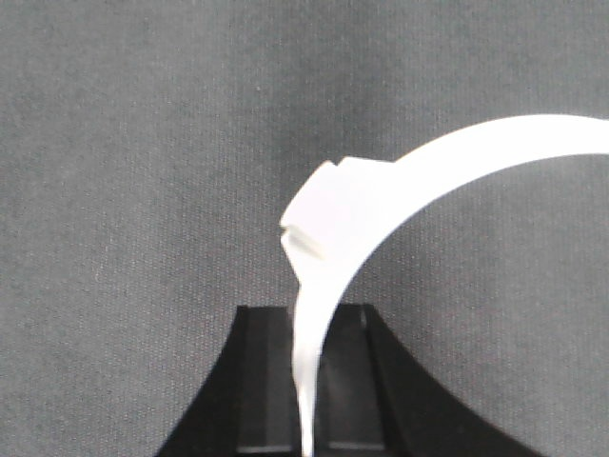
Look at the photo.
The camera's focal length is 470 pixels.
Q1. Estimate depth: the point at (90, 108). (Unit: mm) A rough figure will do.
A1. Roughly 251 mm from the viewpoint.

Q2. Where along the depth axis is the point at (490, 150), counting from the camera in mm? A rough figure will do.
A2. Looks like 97 mm.

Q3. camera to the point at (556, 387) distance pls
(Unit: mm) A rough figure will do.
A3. 221 mm or so.

